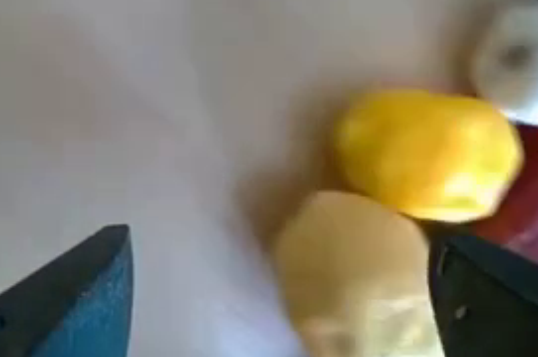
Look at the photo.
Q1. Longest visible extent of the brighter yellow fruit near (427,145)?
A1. 6.5 cm

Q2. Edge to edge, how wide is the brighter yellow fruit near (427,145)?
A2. 4.3 cm

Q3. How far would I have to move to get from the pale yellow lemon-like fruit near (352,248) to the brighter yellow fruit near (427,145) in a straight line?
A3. 4.3 cm

